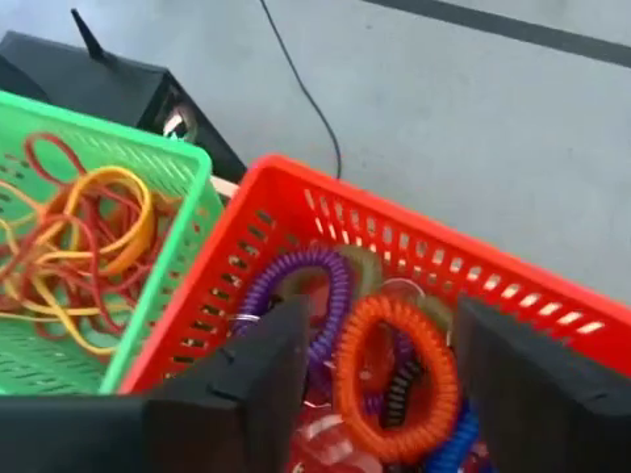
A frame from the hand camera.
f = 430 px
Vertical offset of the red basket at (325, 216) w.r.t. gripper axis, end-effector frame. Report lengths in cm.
0.3 cm up.
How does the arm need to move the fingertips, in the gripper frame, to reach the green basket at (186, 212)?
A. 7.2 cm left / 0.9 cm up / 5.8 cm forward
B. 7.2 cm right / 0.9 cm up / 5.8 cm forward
A.
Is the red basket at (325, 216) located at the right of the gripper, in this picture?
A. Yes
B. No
B.
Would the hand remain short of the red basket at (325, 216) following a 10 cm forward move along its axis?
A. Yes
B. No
B.
